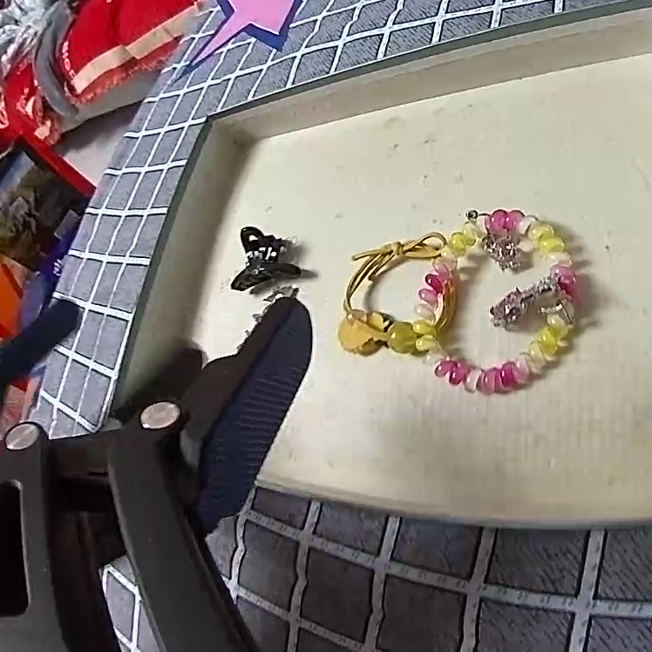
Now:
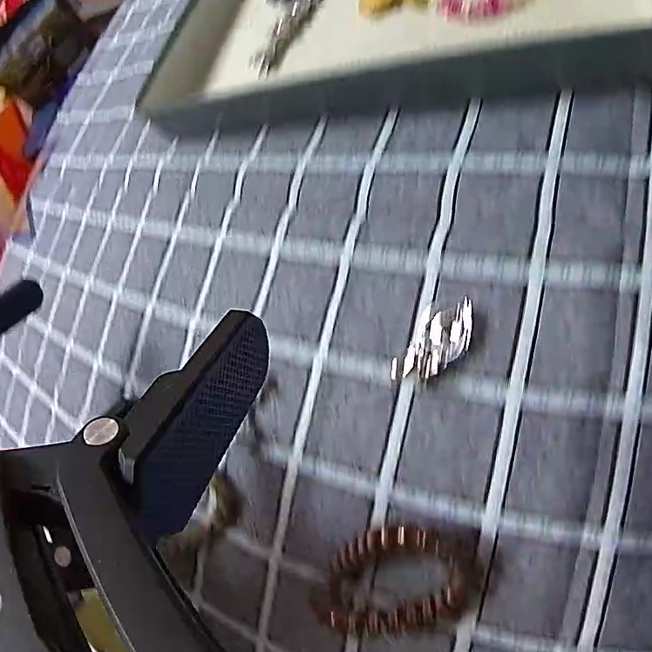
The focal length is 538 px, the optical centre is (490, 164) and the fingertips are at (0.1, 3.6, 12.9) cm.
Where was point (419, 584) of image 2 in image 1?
out of view
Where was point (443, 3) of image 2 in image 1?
[442, 363]
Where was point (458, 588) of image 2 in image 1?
out of view
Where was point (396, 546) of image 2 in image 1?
out of view
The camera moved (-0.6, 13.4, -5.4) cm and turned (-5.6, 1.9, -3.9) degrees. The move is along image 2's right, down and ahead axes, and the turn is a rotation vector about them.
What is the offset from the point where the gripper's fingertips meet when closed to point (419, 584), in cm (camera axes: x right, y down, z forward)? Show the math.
Match in image 1: out of view, so can't triangulate
Depth by eye ≈ 13.7 cm
Right of the camera ≈ -2.4 cm
Down from the camera ≈ 14.0 cm
Offset = (right, down, depth) − fingertips = (-2.4, 14.0, 13.7) − (0.1, 3.6, 12.9) = (-2.5, 10.4, 0.8) cm
Between the fingers? no
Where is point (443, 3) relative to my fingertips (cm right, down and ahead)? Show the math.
Match in image 1: (442, 363)
Lens distortion: small
With the camera's turn undone = (442, 363) rotated by (5.6, -1.9, 3.9) degrees = (414, 302)
Parallax in y = 302 − 3 = 299 px
Pixels from centre = 302 − 164 = 138 px
Depth = (focal length × move down − pixels from centre × move ahead) ÷ parallax = (538 × 13.4 − 138 × (-5.4)) ÷ 299 = (7209.2 − (-745.2)) ÷ 299 = 7954.4 ÷ 299 = 26.6 cm
Right of the camera ≈ -2.4 cm
Down from the camera ≈ -8.3 cm
Offset = (right, down, depth) − fingertips = (-2.4, -8.3, 26.6) − (0.1, 3.6, 12.9) = (-2.5, -11.9, 13.7) cm
Between the fingers? no
